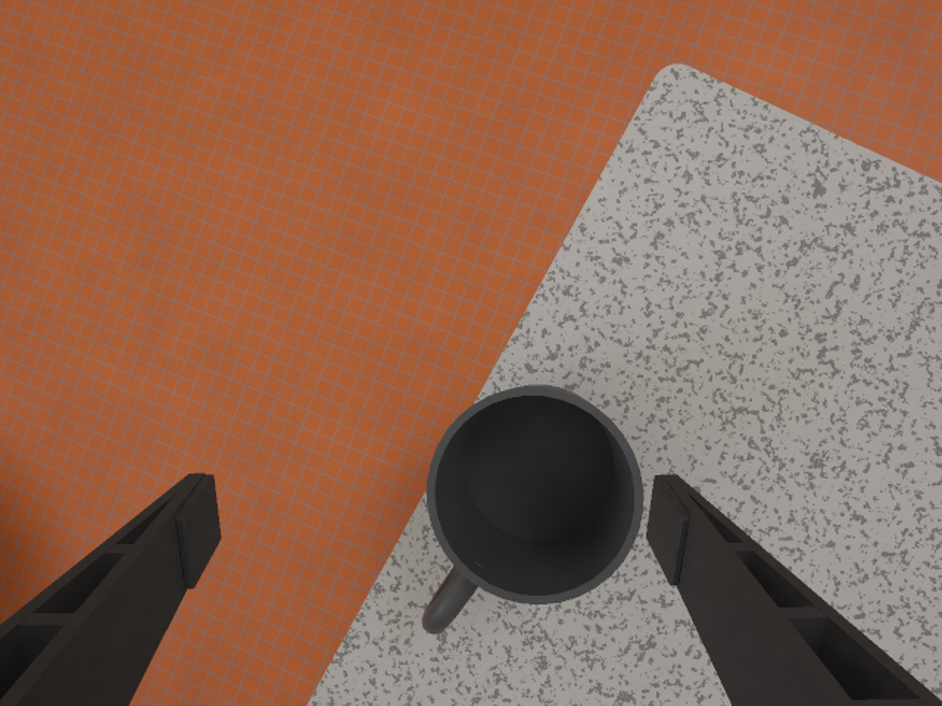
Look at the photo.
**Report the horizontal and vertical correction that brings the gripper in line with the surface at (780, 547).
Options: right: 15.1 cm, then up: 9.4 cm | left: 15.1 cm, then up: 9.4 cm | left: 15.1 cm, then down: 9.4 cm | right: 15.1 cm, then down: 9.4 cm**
right: 15.1 cm, then down: 9.4 cm

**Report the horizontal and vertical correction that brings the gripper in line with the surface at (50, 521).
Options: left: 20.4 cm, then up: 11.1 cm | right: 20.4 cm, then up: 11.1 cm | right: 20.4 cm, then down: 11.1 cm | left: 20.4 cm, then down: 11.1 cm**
left: 20.4 cm, then down: 11.1 cm

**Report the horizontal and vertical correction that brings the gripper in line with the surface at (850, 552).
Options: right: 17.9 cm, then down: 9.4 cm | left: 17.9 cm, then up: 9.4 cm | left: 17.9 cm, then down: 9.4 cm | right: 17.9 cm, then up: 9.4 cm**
right: 17.9 cm, then down: 9.4 cm

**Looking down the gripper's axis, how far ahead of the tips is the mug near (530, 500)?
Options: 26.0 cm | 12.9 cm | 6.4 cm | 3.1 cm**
12.9 cm

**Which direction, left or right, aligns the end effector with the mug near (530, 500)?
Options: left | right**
right

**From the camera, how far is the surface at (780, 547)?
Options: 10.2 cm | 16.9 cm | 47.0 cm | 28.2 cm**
28.2 cm

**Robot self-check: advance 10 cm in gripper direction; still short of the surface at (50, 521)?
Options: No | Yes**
Yes

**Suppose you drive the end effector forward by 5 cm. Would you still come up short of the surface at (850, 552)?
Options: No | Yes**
Yes

